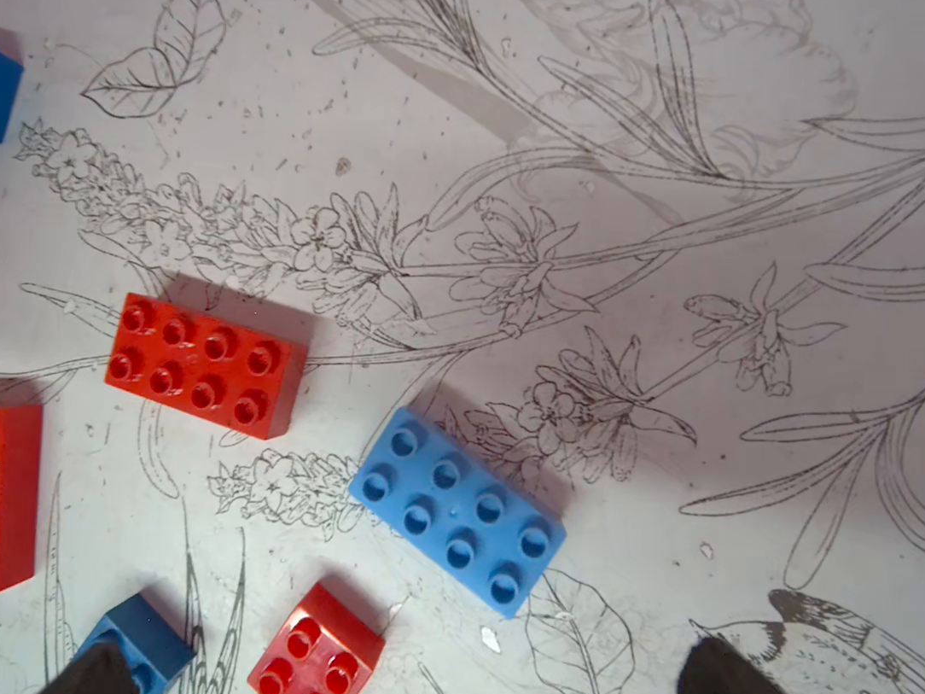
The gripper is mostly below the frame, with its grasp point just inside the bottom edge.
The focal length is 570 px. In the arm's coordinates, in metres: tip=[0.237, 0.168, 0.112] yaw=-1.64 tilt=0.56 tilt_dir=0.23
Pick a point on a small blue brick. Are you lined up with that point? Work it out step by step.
Small blue brick: at (427, 488)
Where the gripper would land: (458, 543)
Gap right in the picture ~ -0.010 m
Gap up in the picture ~ 0.014 m
Picture right, in the arm's axes = (cos(yaw), sin(yaw)) = (cos(-1.64), sin(-1.64)) = (-0.069, -0.998)
Picture up, in the arm's axes = (-sin(yaw), cos(yaw)) = (0.998, -0.069)
Move = gap right * picture right + gap up * picture up = -0.010 * (-0.069, -0.998) + 0.014 * (0.998, -0.069) = (0.015, 0.009) m
New position = tip + move = (0.237, 0.168) + (0.015, 0.009) = (0.252, 0.177) m
Length of the move = sqrt(0.015**2 + 0.009**2) = 0.017 m
Lined up (within 0.02 m)? 0.017 < 0.02, so yes
